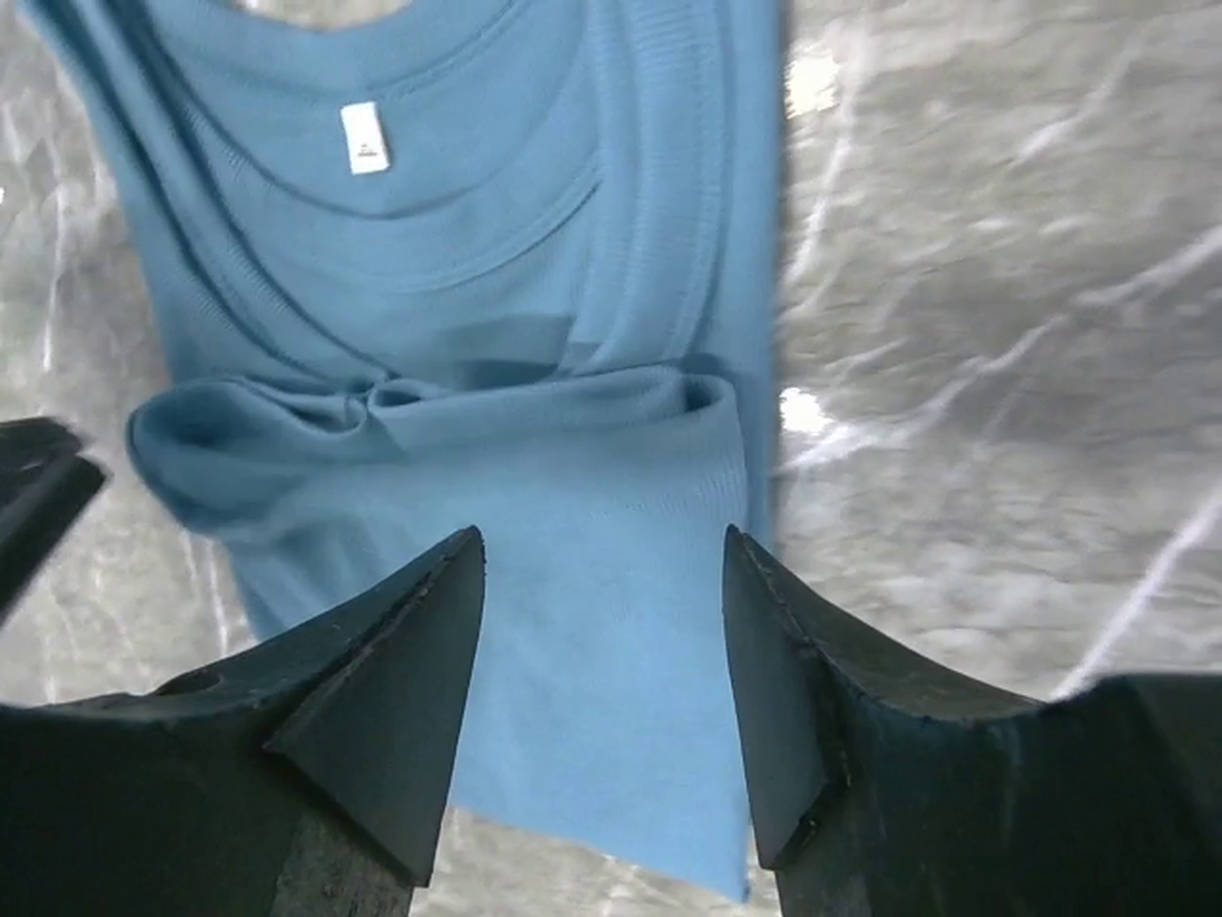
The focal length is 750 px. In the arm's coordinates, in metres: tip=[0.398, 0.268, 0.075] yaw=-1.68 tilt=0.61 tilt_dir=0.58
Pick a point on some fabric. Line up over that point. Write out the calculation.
Fabric: at (503, 333)
Spot straight below the gripper: (679, 463)
Error right in the image ≈ -0.057 m
Error up in the image ≈ 0.025 m
Image right, in the arm's axes = (cos(yaw), sin(yaw)) = (cos(-1.68), sin(-1.68)) = (-0.109, -0.994)
Image up, in the arm's axes = (-sin(yaw), cos(yaw)) = (0.994, -0.109)
Move = error right × image right + error up × image up = -0.057 × (-0.109, -0.994) + 0.025 × (0.994, -0.109) = (0.031, 0.054) m
Target = tip + move = (0.398, 0.268) + (0.031, 0.054) = (0.429, 0.322) m
Length of the move = √(0.031² + 0.054²) = 0.062 m
Lined up before the move (within 0.02 m)? 0.062 ≥ 0.02, so no
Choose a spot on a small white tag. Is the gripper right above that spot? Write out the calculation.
Small white tag: at (363, 128)
Spot straight below the gripper: (679, 463)
Error right in the image ≈ -0.094 m
Error up in the image ≈ 0.077 m
Image right, in the arm's axes = (cos(yaw), sin(yaw)) = (cos(-1.68), sin(-1.68)) = (-0.109, -0.994)
Image up, in the arm's axes = (-sin(yaw), cos(yaw)) = (0.994, -0.109)
Move = error right × image right + error up × image up = -0.094 × (-0.109, -0.994) + 0.077 × (0.994, -0.109) = (0.087, 0.085) m
Target = tip + move = (0.398, 0.268) + (0.087, 0.085) = (0.485, 0.353) m
Length of the move = √(0.087² + 0.085²) = 0.122 m
Lined up (within 0.02 m)? 0.122 ≥ 0.02, so no
